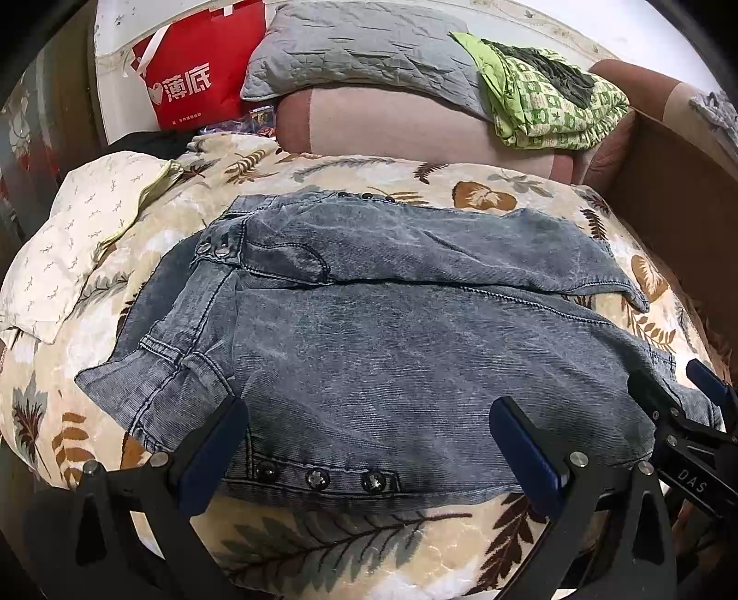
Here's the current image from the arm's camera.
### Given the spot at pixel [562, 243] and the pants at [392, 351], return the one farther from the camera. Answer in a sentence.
The spot at pixel [562, 243] is further.

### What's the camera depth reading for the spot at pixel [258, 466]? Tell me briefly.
143 mm, roughly.

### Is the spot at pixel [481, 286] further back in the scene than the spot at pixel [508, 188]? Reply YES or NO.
NO.

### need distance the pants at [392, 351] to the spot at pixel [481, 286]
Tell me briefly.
Somewhere around 124 mm.

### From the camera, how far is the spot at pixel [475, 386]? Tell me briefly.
197 mm or so.

